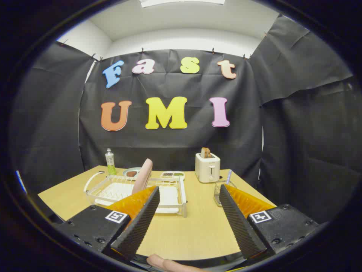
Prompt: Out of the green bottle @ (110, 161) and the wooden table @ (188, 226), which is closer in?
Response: the wooden table

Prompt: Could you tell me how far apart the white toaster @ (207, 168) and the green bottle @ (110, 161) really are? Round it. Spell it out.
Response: sixty-five centimetres

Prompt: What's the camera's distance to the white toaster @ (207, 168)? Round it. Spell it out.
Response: sixty-four centimetres

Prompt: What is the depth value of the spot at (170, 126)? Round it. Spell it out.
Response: ninety-eight centimetres

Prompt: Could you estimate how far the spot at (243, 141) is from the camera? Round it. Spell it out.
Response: ninety-seven centimetres

